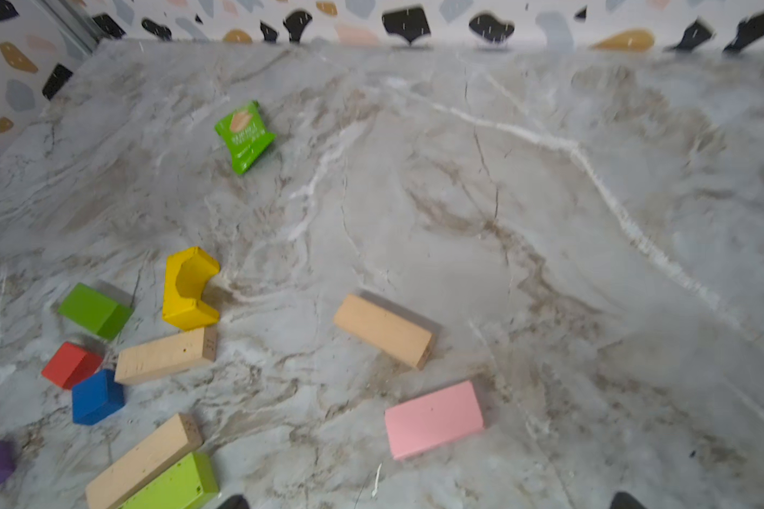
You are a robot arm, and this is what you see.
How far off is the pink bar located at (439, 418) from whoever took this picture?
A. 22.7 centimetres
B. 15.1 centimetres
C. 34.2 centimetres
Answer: A. 22.7 centimetres
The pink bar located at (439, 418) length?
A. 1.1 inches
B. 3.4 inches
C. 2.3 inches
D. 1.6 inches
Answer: C. 2.3 inches
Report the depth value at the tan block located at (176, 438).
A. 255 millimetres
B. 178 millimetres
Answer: A. 255 millimetres
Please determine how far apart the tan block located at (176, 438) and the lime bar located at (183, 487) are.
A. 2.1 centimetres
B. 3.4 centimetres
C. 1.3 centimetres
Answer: B. 3.4 centimetres
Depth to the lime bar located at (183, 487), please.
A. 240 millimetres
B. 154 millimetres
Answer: A. 240 millimetres
